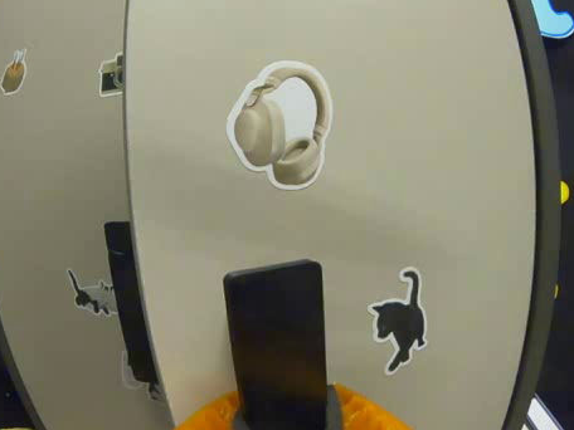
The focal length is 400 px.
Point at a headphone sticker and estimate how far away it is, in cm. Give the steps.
Pixel: (288, 160)
Edge pixels: (228, 116), (329, 131)
Size in the image = sqrt((329 - 228)^2 + (131 - 116)^2) = 102 px
True size ≈ 3.4 cm
Depth = focal length * true size / size in the image = 400 * 3.4 / 102 = 13.3 cm
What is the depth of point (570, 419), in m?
0.587
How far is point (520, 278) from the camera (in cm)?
17.0
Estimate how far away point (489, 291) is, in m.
0.165
